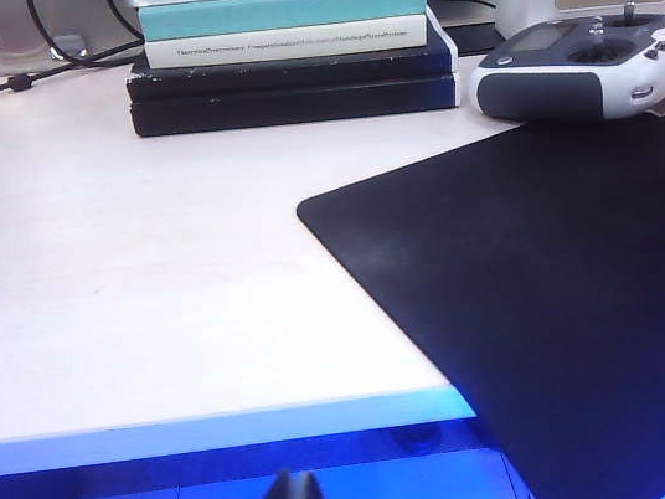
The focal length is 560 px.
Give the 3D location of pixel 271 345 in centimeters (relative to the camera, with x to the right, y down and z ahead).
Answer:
(-3.2, 5.0, 29.4)

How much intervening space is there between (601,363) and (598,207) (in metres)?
0.135

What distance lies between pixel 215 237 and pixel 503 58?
0.950 ft

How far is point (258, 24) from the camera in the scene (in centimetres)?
51.2

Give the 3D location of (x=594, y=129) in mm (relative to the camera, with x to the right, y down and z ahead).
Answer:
(210, -96, 448)

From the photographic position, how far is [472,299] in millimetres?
305

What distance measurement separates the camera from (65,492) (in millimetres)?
1024

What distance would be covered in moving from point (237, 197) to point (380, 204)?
10.8 cm

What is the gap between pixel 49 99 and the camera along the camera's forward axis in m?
0.626

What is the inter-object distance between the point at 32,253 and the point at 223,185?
138mm

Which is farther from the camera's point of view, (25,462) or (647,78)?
(647,78)

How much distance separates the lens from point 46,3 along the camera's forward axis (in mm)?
691

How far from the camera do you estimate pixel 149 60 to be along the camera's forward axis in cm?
51.8

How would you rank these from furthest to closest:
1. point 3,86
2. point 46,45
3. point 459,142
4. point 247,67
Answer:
point 46,45
point 3,86
point 247,67
point 459,142

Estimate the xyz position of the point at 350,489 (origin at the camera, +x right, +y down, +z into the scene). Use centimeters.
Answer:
(3.3, 43.3, 101.3)

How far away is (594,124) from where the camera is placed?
17.92 inches

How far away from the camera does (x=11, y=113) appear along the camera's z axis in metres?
0.601

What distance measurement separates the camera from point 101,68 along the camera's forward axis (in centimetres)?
69.7

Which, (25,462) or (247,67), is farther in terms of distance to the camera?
(247,67)

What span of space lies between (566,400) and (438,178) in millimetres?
204

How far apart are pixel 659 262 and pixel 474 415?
15.1 centimetres

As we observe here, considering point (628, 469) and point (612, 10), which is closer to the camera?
point (628, 469)

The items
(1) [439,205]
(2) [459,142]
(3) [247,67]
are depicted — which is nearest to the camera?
(1) [439,205]
